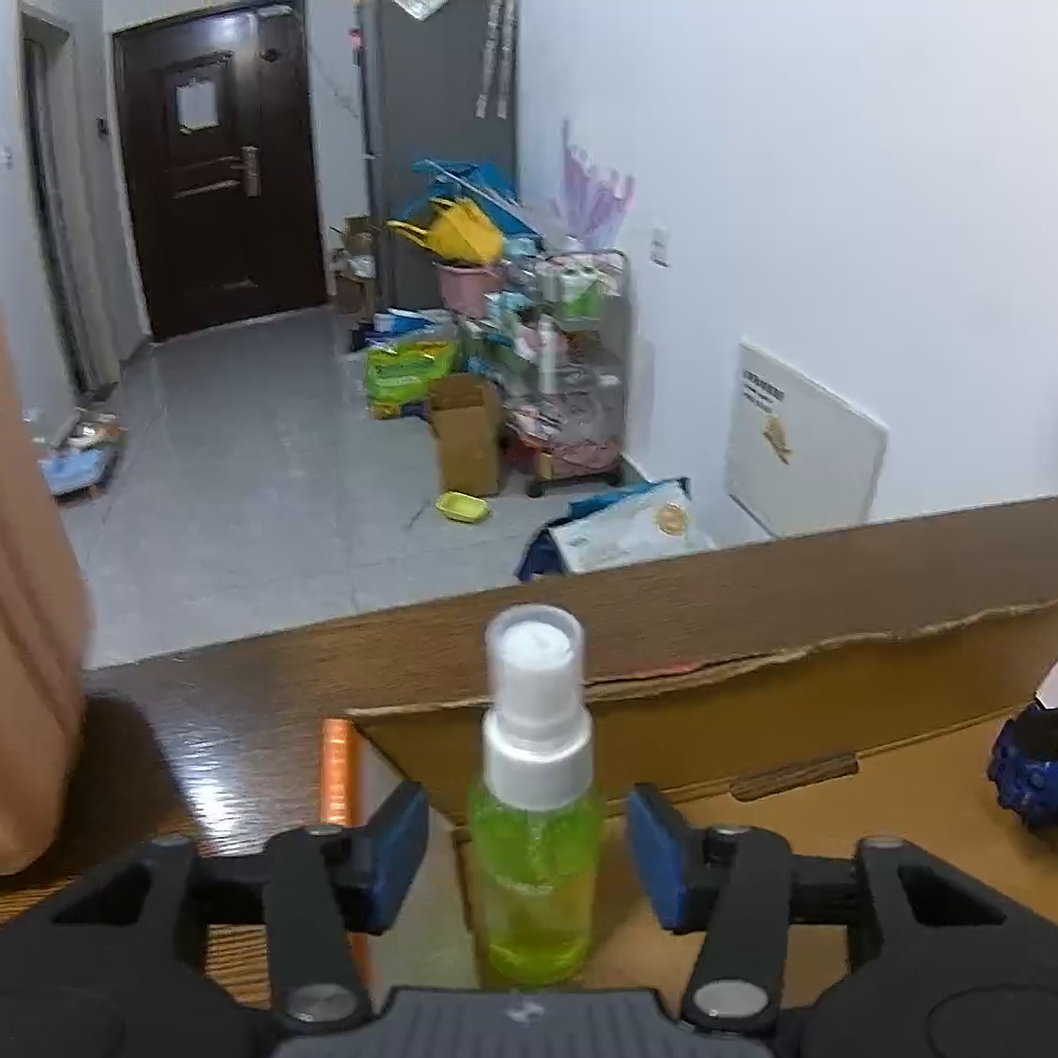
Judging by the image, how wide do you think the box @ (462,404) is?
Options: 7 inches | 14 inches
7 inches
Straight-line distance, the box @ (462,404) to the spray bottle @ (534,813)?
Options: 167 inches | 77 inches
77 inches
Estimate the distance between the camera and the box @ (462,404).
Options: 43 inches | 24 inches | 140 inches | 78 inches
78 inches
